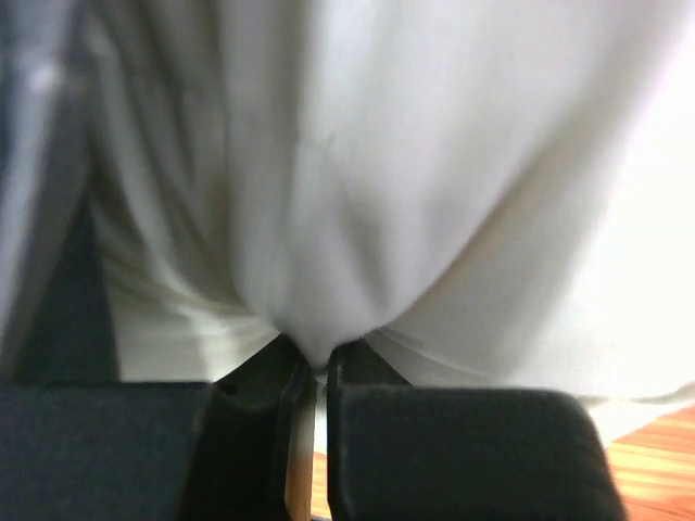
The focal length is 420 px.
Prompt: If you measured from the camera, would the surface at column 446, row 283 or the surface at column 279, row 22 be closer?
Response: the surface at column 279, row 22

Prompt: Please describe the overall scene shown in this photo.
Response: The photo is a close view of pale, off-white fabric gathered into folds between two dark gripper jaws at the bottom. A dark, bluish-grey material runs along the left edge, and an orange-brown surface resembling wood appears in the lower right corner.

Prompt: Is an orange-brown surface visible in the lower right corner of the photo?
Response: Yes, an orange-brown surface is visible in the lower right corner.

Prompt: What is the depth value of the surface at column 313, row 243?
Response: 11.6 centimeters

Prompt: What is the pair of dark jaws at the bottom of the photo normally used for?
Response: Gripping and holding objects

